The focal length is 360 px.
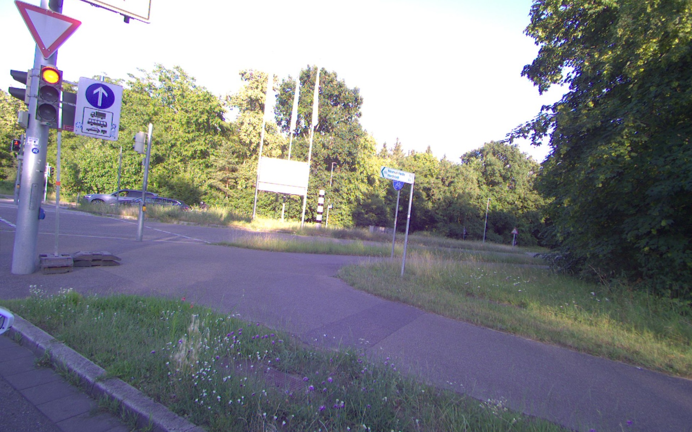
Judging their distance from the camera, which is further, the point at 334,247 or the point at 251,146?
the point at 251,146

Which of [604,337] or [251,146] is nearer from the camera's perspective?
[604,337]

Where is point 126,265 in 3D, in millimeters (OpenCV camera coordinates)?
(-4494, 777, 7239)

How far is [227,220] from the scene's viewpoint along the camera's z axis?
2109 cm

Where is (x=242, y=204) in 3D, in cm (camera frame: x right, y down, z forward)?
(-1295, -254, 4359)

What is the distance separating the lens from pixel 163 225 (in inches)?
687

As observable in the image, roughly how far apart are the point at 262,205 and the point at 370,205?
16.4 metres

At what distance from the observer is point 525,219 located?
72762 mm

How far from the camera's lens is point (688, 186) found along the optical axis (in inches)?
264

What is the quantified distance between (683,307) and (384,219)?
46.1m

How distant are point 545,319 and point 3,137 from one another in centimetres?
6387

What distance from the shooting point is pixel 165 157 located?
42.5 m

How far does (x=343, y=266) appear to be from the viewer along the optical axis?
33.4ft

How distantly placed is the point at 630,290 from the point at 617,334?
4.16 meters

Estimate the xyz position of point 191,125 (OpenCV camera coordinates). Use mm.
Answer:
(-21355, -13143, 48639)

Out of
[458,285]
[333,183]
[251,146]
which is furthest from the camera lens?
[333,183]

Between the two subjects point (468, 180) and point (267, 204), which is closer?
point (267, 204)

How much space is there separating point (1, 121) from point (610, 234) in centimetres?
6707

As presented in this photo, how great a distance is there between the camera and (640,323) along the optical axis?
617 centimetres

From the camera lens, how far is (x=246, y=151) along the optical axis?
5084 cm

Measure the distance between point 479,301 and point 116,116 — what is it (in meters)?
7.30

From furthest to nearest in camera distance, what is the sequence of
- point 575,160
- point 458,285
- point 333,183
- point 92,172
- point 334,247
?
point 333,183
point 92,172
point 334,247
point 575,160
point 458,285

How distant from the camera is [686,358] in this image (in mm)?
4876
